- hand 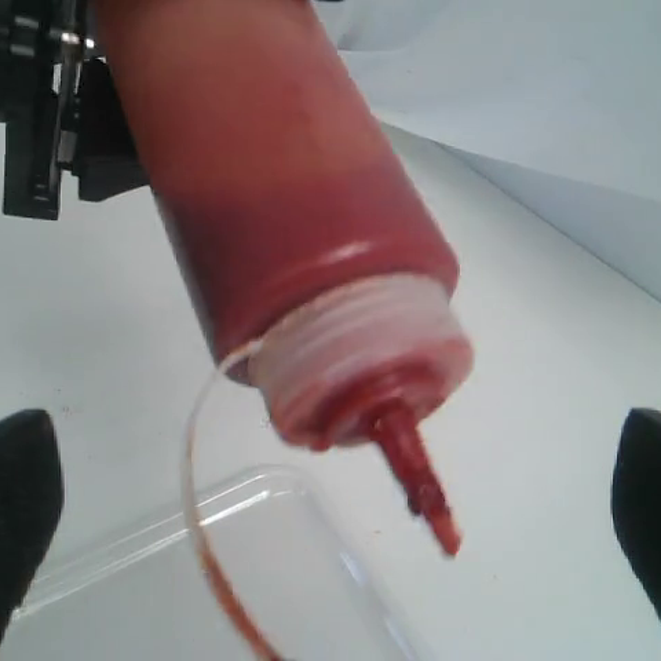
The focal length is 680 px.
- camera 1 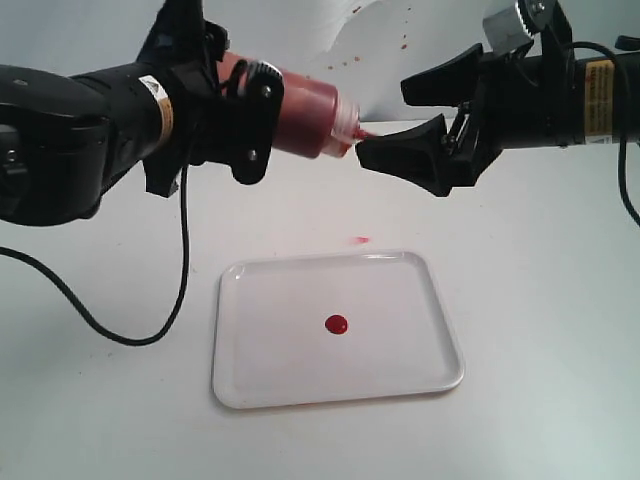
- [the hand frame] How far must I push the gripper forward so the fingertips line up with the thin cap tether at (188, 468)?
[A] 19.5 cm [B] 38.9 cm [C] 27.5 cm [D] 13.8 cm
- [C]
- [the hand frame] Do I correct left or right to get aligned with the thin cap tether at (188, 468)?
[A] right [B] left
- [B]
